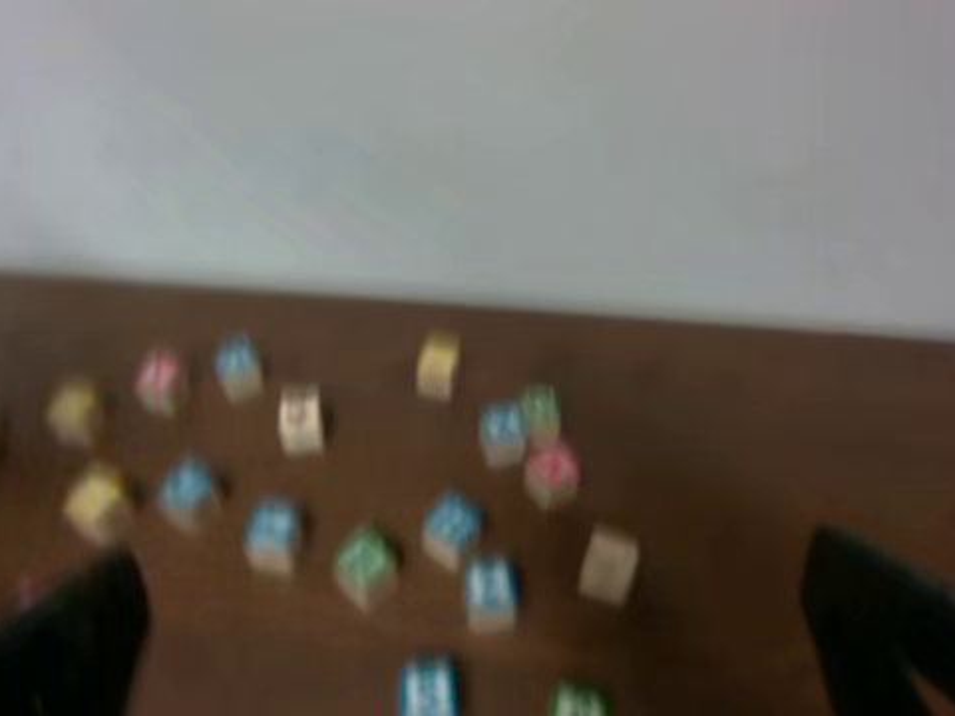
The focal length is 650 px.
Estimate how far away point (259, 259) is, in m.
0.665
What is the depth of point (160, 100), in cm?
55.7
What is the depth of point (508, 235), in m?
0.611
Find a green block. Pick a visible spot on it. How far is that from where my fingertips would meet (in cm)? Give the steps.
Where the fingertips would meet: pixel (458, 592), depth ~ 9.5 cm
Green block: pixel (367, 557), depth ~ 42.9 cm
Ahead = object depth - fingertip depth = 42.9 - 9.5 = 33.4 cm
Right of the fingertips ~ -6.1 cm
Down from the fingertips ~ 10.0 cm
Distance = sqrt(ahead**2 + right**2 + down**2) = sqrt(33.4**2 + (-6.1)**2 + 10.0**2) = 35.4 cm
